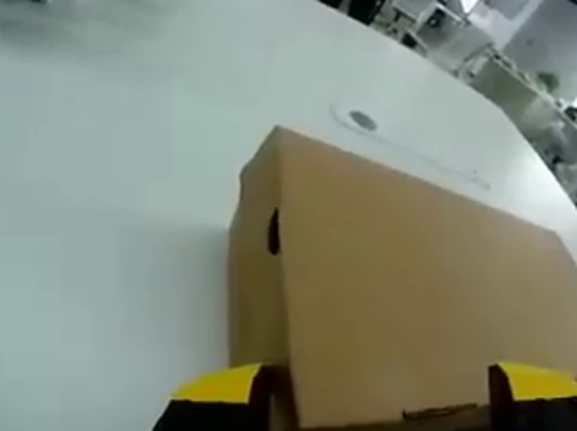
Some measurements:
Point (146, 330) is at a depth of 192 millimeters.
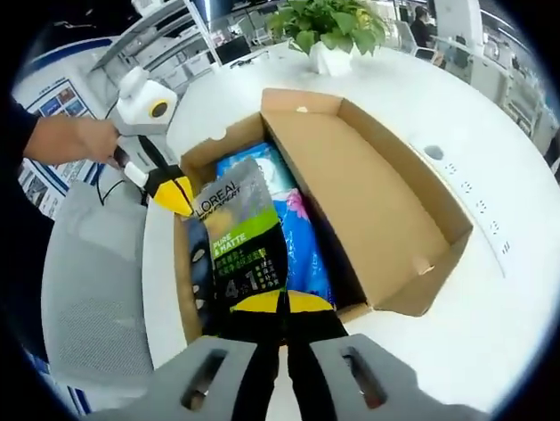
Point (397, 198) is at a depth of 184 millimeters.
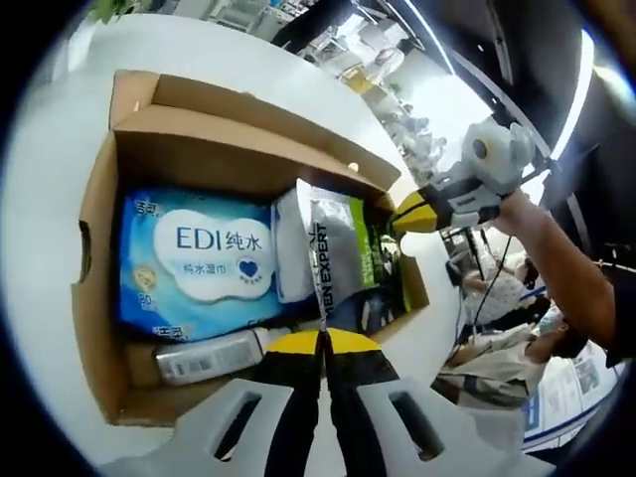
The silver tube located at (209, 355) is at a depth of 108 millimeters.
